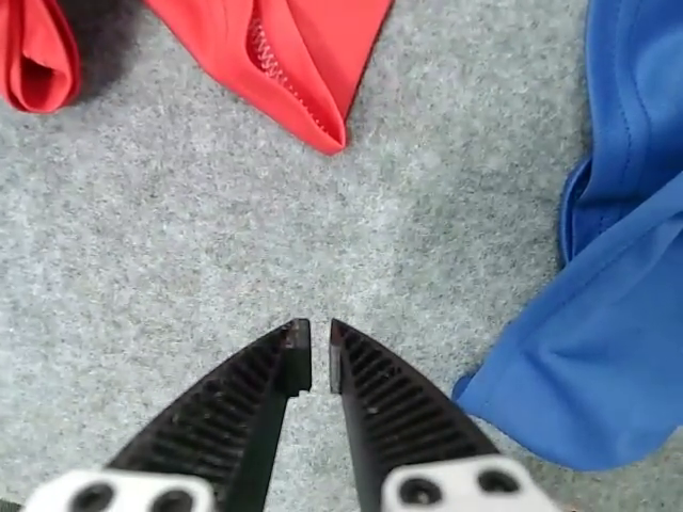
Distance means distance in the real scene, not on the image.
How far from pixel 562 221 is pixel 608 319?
0.038m

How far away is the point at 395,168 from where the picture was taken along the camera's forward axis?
17.3cm

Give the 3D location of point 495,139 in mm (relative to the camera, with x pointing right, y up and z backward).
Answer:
(57, 39, -168)

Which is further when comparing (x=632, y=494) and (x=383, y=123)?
(x=632, y=494)

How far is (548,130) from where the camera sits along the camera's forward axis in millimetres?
166

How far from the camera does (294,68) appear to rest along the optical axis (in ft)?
0.510

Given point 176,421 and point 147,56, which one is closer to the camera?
point 176,421

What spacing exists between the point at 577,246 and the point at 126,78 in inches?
6.68

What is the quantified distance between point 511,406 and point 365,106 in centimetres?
12.0

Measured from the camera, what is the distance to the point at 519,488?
0.073m

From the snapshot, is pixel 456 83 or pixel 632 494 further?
pixel 632 494

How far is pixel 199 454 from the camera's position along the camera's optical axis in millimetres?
84

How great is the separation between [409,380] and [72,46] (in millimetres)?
134

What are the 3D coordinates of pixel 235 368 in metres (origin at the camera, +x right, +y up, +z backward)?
(-0.021, -0.026, -0.109)

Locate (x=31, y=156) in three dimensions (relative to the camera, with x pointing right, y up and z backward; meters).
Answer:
(-0.111, 0.036, -0.182)

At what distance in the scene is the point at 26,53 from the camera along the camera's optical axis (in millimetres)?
149

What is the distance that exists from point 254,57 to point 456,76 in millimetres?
67

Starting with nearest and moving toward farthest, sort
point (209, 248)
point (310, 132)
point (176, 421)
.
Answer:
point (176, 421) → point (310, 132) → point (209, 248)

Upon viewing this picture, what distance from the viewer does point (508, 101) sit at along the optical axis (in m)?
0.165

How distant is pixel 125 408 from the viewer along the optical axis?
0.208 meters

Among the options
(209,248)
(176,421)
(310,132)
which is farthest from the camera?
(209,248)

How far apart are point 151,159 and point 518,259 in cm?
14.0

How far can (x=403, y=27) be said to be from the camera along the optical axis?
0.162 meters
